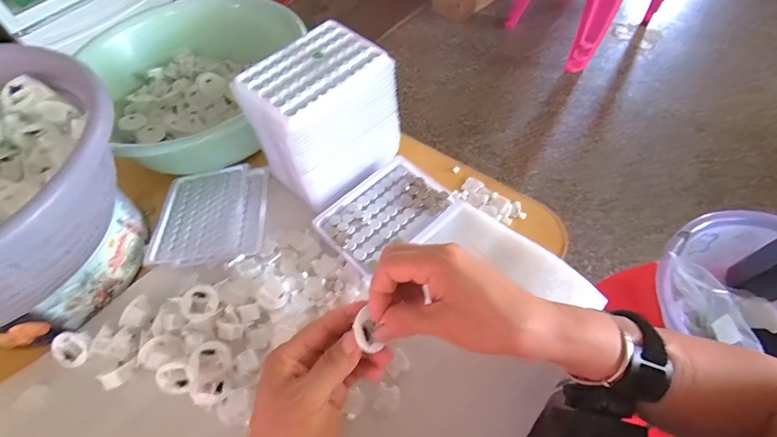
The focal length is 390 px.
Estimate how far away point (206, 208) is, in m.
0.436
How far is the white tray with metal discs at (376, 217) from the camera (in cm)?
40.9
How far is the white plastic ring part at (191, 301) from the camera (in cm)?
35.8
